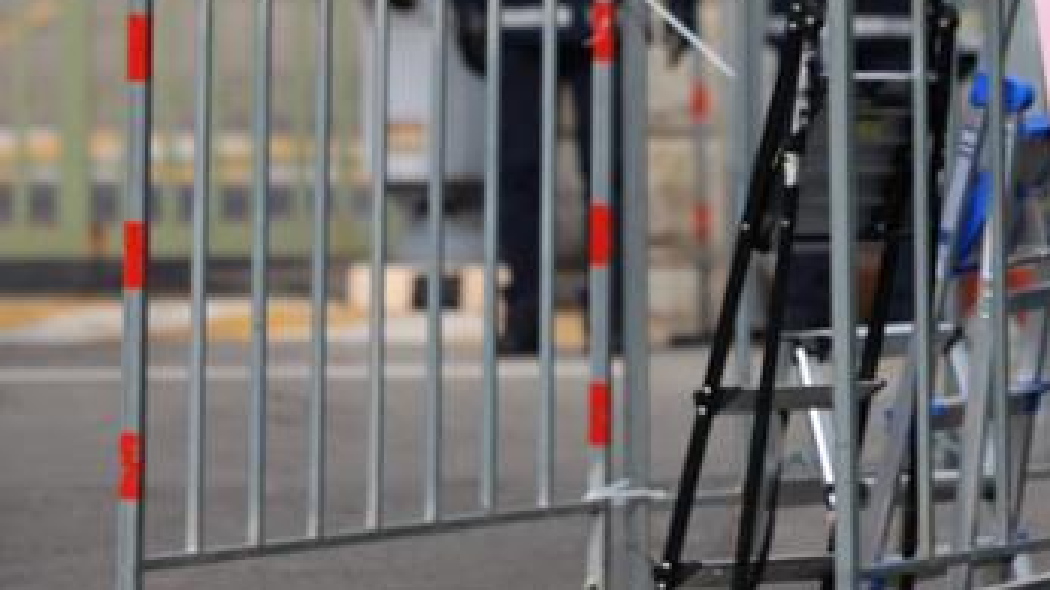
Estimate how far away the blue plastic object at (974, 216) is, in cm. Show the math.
Opposite edges: (979, 173), (965, 273)
Actual size ≈ 17.2 cm
Size in the image = √((979 − 965)² + (273 − 173)²) = 101 px
Focal length ≈ 6960 px
Depth = focal length × actual size ÷ size in the image = 6960 × 17.2 ÷ 101 = 1185.3 cm
